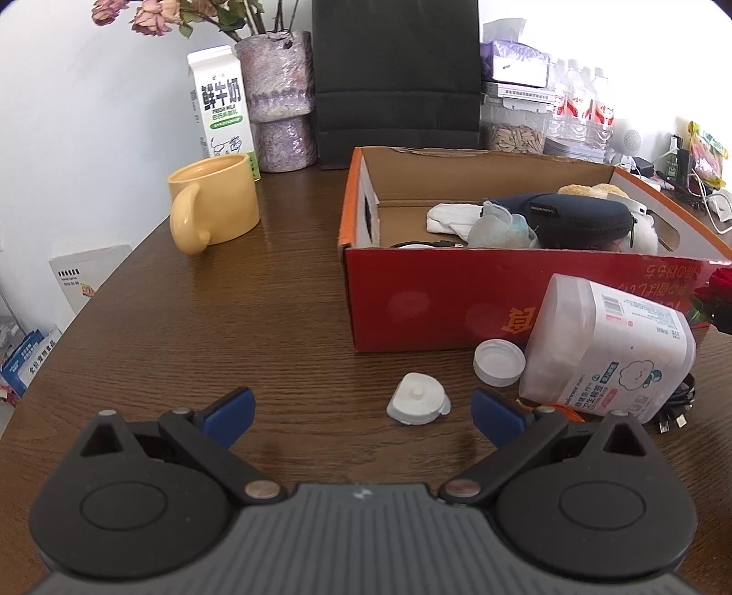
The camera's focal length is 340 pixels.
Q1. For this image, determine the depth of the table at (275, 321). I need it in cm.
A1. 23.1 centimetres

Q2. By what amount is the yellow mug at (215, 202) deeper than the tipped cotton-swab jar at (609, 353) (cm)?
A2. 18.4 centimetres

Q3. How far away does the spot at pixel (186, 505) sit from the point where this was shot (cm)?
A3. 4.8 centimetres

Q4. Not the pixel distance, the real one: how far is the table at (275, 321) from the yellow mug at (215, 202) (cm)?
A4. 15.7 centimetres

